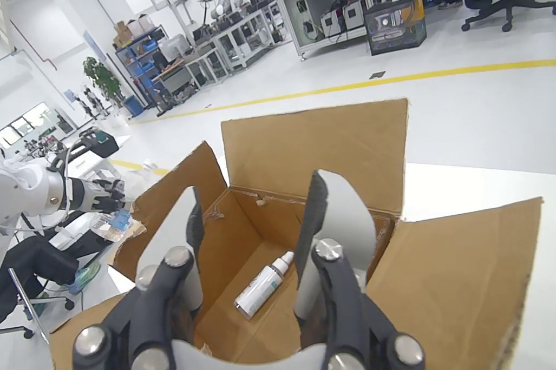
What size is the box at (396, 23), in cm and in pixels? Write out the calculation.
Physical size ≈ 50.5 cm
Edges: (366, 29), (423, 18)
Size in pixels = sqrt((423 - 366)^2 + (29 - 18)^2) = 58 px
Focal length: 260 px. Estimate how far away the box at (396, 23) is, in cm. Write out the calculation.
Distance from the camera = focal length * physical size / size in pixels = 260 * 50.5 / 58 = 226.4 cm
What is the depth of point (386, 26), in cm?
236.2
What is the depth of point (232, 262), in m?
0.513
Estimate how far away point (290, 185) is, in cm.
37.4
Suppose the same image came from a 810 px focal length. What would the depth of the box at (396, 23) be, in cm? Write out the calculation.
Distance from the camera = focal length * physical size / size in pixels = 810 * 50.5 / 58 = 705.3 cm
